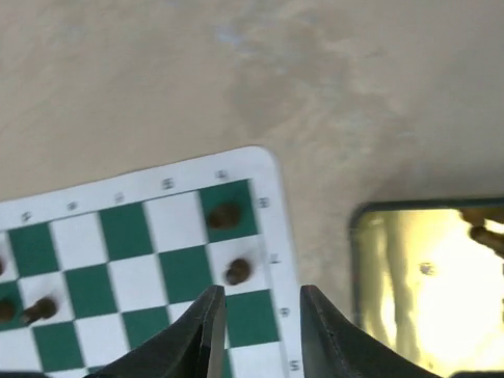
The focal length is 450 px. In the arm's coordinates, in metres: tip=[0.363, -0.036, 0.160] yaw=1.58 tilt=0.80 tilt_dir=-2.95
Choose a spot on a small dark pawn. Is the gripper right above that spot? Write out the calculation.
Small dark pawn: pixel (238, 272)
Spot straight below the gripper: (308, 246)
Error right in the image ≈ -0.045 m
Error up in the image ≈ -0.018 m
Image right, in the arm's axes = (cos(yaw), sin(yaw)) = (cos(1.58), sin(1.58)) = (-0.009, 1.000)
Image up, in the arm's axes = (-sin(yaw), cos(yaw)) = (-1.000, -0.009)
Move = error right × image right + error up × image up = -0.045 × (-0.009, 1.000) + (-0.018) × (-1.000, -0.009) = (0.018, -0.045) m
Target = tip + move = (0.363, -0.036) + (0.018, -0.045) = (0.381, -0.081) m
Length of the move = √(0.018² + (-0.045)²) = 0.048 m
Lined up (within 0.02 m)? 0.048 ≥ 0.02, so no
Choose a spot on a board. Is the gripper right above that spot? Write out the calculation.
Board: pixel (104, 245)
Spot straight below the gripper: (308, 246)
Error right in the image ≈ -0.143 m
Error up in the image ≈ -0.002 m
Image right, in the arm's axes = (cos(yaw), sin(yaw)) = (cos(1.58), sin(1.58)) = (-0.009, 1.000)
Image up, in the arm's axes = (-sin(yaw), cos(yaw)) = (-1.000, -0.009)
Move = error right × image right + error up × image up = -0.143 × (-0.009, 1.000) + (-0.002) × (-1.000, -0.009) = (0.003, -0.143) m
Target = tip + move = (0.363, -0.036) + (0.003, -0.143) = (0.366, -0.179) m
Length of the move = √(0.003² + (-0.143)²) = 0.143 m
Lined up (within 0.02 m)? 0.143 ≥ 0.02, so no
